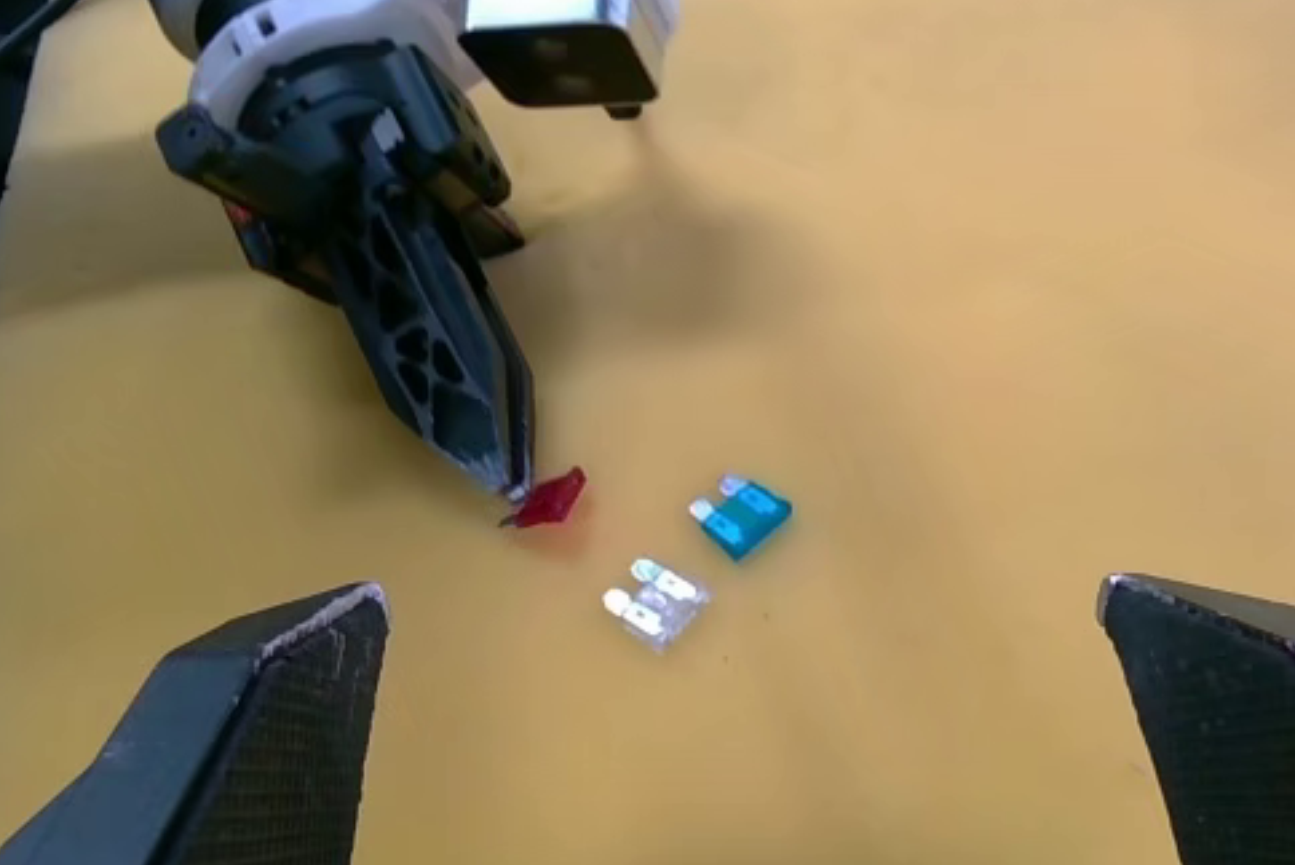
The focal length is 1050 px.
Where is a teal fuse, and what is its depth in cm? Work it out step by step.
Location: (745, 518)
Edge pixels: (714, 539), (763, 485)
Apparent size = sqrt((763 - 714)^2 + (539 - 485)^2) = 73 px
Physical size: about 1.7 cm
Distance = focal length * physical size / apparent size = 1050 * 1.7 / 73 = 24.5 cm
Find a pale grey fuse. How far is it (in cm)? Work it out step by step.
Location: (654, 606)
Edge pixels: (632, 627), (676, 573)
Apparent size = sqrt((676 - 632)^2 + (627 - 573)^2) = 70 px
Physical size: about 1.6 cm
Distance = focal length * physical size / apparent size = 1050 * 1.6 / 70 = 24.0 cm
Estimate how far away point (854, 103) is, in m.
0.328
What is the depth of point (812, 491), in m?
0.246
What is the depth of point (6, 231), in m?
0.325
